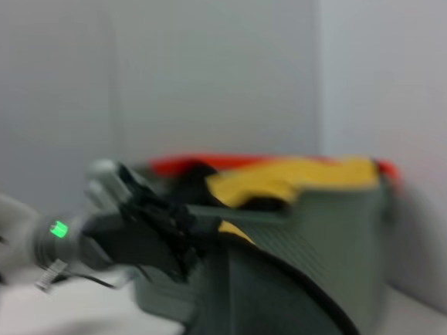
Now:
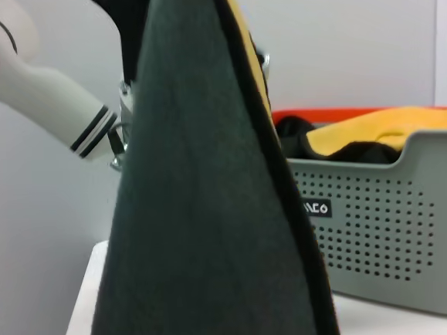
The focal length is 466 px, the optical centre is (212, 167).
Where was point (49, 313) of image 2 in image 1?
out of view
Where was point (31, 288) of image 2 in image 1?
out of view
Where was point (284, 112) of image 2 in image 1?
[193, 159]
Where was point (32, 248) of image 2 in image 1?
out of view
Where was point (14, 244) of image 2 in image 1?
out of view
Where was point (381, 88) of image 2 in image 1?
[280, 139]
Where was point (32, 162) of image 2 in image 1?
out of view
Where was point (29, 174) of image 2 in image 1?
out of view
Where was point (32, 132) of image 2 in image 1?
out of view
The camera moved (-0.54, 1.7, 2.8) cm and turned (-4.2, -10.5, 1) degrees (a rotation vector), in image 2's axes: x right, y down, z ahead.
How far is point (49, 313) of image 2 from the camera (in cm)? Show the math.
Same point in image 1: out of view, so can't triangulate
Depth ≈ 79.3 cm
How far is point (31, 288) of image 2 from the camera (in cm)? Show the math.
Same point in image 1: out of view, so can't triangulate
Depth ≈ 78.0 cm
